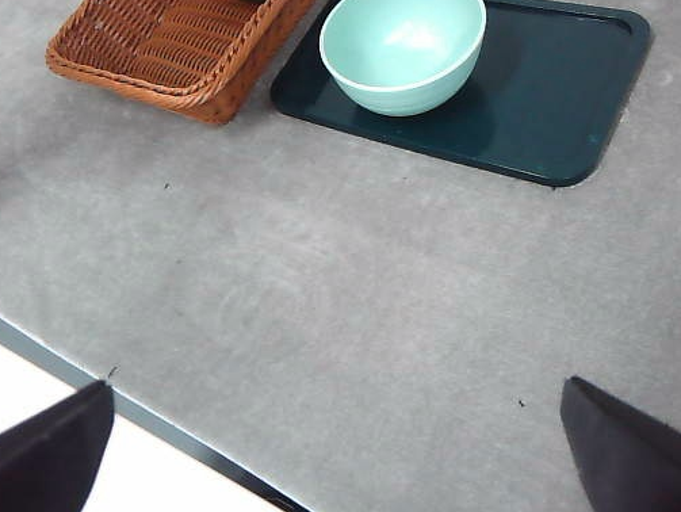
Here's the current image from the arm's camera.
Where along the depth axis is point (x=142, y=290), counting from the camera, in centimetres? 45.3
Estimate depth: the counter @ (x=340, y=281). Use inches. 16.4
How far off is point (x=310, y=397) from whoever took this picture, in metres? 0.382
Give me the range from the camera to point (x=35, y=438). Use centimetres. 9.7
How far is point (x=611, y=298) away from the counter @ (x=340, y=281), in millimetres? 169
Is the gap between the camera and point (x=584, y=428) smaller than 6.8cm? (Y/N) N.
